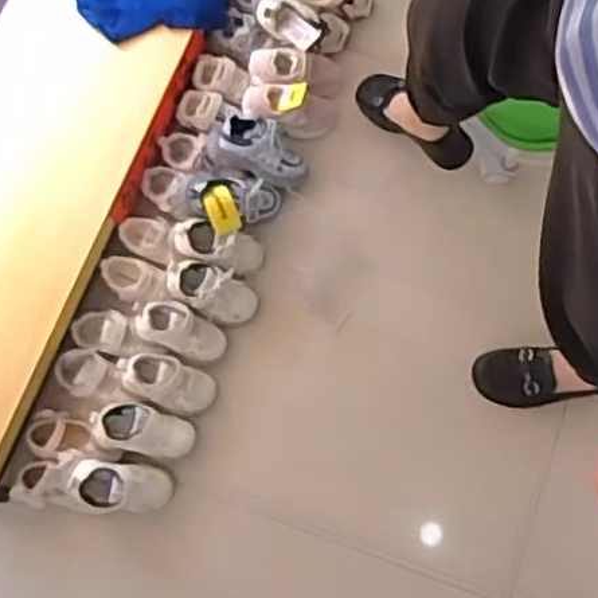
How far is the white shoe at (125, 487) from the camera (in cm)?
119.1
